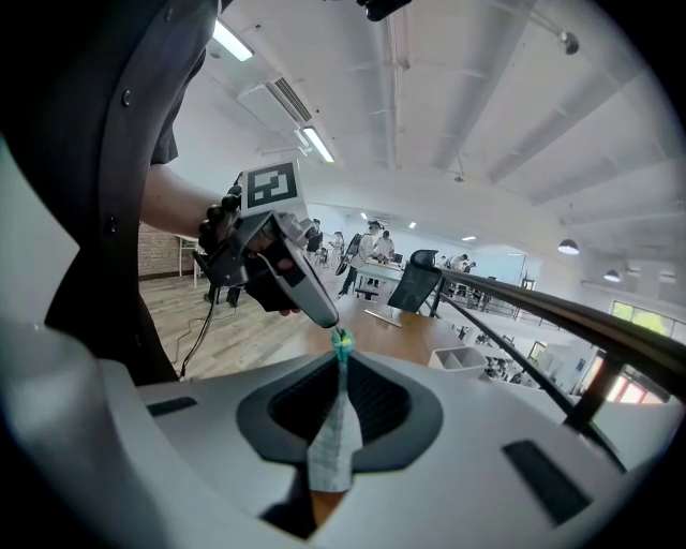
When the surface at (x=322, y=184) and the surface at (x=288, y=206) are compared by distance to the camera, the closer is the surface at (x=288, y=206).
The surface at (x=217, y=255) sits 0.15 metres from the camera.
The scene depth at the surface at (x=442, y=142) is 2.42 metres.
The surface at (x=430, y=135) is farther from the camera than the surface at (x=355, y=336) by 1.85 metres.
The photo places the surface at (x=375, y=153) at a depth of 3.35 metres.
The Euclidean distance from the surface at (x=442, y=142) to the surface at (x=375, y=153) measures 1.54 metres.
